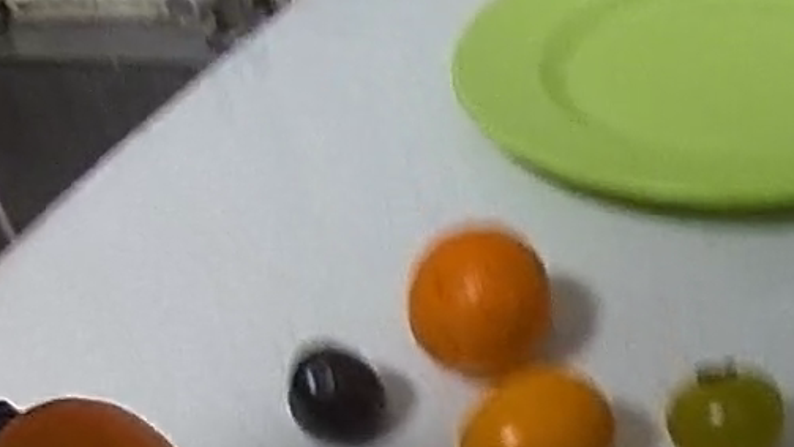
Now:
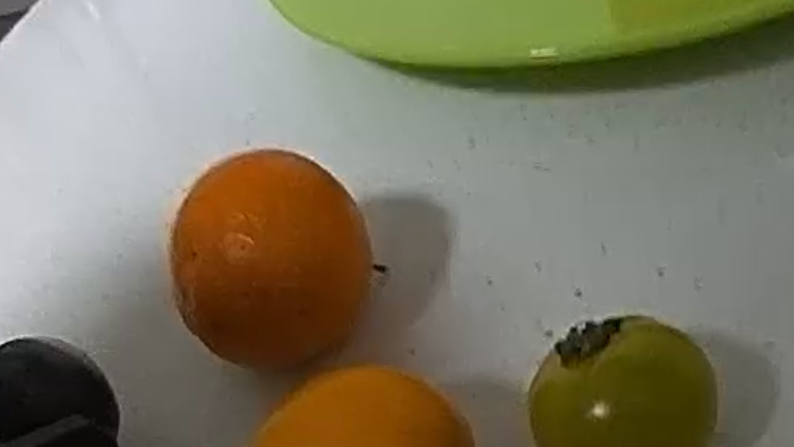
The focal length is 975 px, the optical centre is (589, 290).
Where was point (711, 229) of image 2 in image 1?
[777, 331]
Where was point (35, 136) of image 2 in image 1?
[234, 175]
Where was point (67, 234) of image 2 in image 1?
[273, 258]
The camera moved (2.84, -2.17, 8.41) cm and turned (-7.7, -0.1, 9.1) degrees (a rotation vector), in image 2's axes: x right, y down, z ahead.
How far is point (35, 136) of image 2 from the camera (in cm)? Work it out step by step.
Same point in image 1: (234, 175)
Lens distortion: too large to triangulate
Depth ≈ 27.3 cm
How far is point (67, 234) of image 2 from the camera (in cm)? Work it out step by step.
Same point in image 1: (273, 258)
Lens distortion: too large to triangulate
Depth ≈ 23.4 cm
